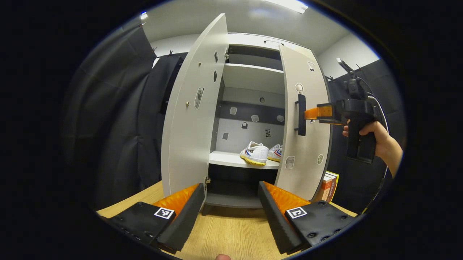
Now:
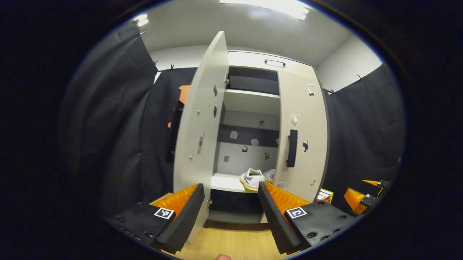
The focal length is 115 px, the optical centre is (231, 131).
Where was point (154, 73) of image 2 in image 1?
[153, 58]
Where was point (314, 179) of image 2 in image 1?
[321, 156]
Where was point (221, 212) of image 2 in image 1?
[220, 195]
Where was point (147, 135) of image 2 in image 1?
[145, 118]
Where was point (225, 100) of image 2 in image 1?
[225, 75]
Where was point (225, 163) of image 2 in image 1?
[224, 140]
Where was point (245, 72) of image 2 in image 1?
[246, 50]
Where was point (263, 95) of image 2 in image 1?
[265, 69]
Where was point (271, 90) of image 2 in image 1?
[272, 67]
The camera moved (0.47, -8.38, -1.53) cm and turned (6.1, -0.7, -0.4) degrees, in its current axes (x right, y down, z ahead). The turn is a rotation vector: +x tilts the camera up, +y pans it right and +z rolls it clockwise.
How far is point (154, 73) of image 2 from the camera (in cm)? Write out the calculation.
In image 1: (153, 58)
Lens distortion: too large to triangulate
Depth: about 78.8 cm
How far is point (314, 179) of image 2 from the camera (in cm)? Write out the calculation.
In image 1: (321, 156)
Lens distortion: too large to triangulate
Depth: about 35.7 cm
